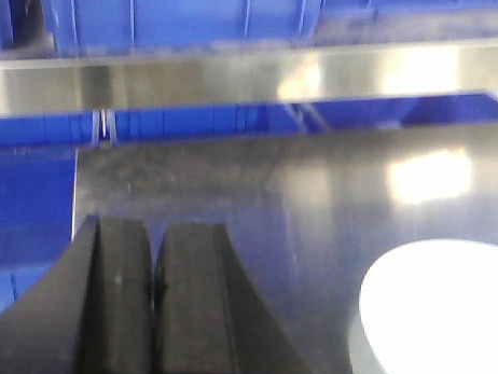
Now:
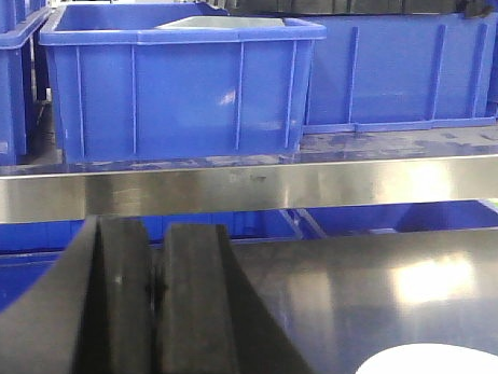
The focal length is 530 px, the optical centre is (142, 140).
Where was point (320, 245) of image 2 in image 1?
[331, 138]
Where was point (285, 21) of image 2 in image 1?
out of view
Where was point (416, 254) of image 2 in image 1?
[433, 148]
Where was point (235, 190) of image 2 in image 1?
[242, 80]
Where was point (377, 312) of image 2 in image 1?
[390, 207]
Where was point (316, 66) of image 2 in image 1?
out of view
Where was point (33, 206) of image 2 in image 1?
[23, 98]
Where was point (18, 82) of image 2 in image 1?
out of view
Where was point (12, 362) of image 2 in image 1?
on the gripper
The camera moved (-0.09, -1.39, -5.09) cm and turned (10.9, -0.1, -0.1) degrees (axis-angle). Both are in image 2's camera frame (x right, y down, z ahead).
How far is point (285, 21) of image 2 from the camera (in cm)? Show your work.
In image 1: out of view, so can't triangulate
Depth ≈ 71.5 cm
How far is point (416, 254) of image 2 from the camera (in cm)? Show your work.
In image 1: (433, 148)
Lens distortion: small
Corrected for the turn = (433, 148) rotated by (-10.9, 0.1, 0.1) degrees = (440, 251)
Disparity in x = 440 − 416 = 24 px
Pixels from centre = 440 − 142 = 298 px
Depth = (focal length × move right − pixels from centre × move ahead) ÷ disparity = (530 × (-0.09) − 298 × (-5.09)) ÷ 24 = (-47.7 − (-1516.82)) ÷ 24 = 1469.12 ÷ 24 = 61.2 cm
